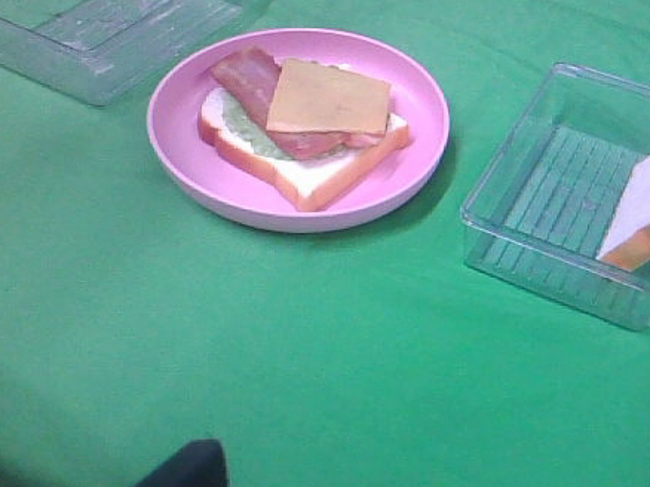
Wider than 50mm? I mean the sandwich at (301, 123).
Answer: Yep.
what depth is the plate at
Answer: Estimated at 494mm.
